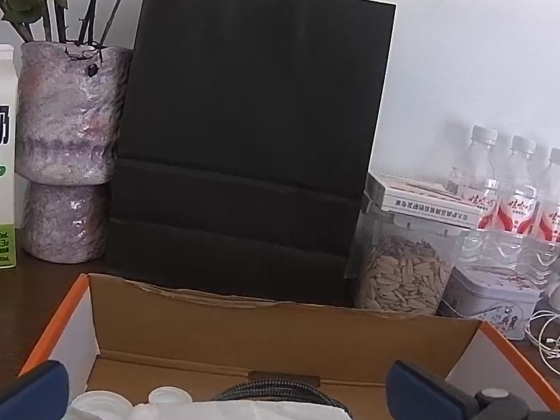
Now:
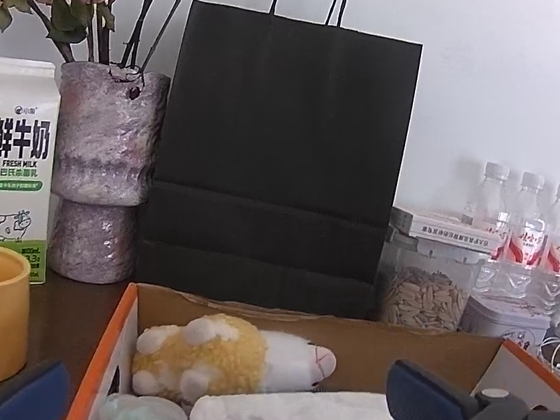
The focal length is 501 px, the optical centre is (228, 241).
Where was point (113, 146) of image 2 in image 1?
[74, 125]
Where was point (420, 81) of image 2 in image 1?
[395, 43]
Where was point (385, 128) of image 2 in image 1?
[357, 95]
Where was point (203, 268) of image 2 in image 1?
[172, 245]
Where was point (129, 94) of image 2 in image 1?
[88, 71]
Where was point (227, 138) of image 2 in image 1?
[190, 111]
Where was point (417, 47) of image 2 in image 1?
[390, 8]
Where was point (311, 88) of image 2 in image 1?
[276, 55]
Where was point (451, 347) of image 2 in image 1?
[423, 330]
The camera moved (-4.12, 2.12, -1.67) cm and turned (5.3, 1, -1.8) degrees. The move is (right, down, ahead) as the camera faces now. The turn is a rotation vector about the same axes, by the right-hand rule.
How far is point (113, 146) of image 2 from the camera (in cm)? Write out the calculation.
Match in image 1: (74, 125)
Lens distortion: too large to triangulate
Depth by eye ≈ 50.3 cm
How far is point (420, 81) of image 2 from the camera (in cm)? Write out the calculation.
Match in image 1: (395, 43)
Lens distortion: too large to triangulate
Depth by eye ≈ 58.7 cm
